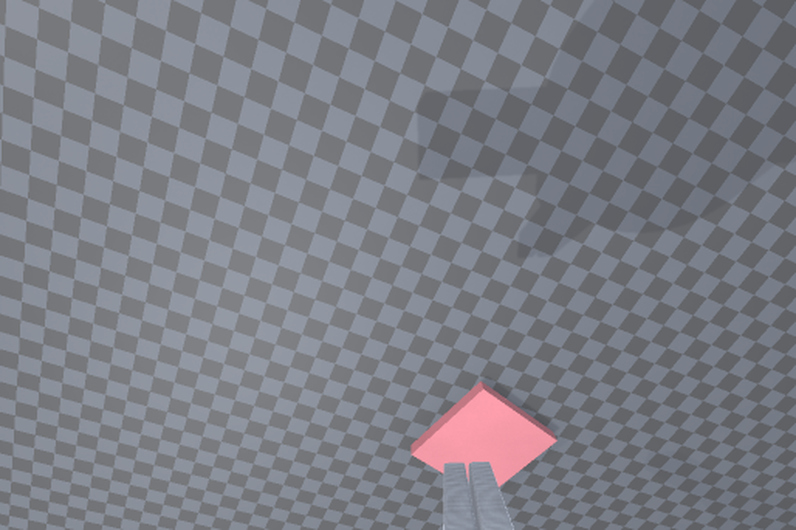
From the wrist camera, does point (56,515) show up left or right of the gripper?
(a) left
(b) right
(a) left
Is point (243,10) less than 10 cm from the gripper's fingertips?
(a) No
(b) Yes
(a) No
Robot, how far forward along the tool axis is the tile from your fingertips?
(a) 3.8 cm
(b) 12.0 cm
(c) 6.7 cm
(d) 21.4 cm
(c) 6.7 cm
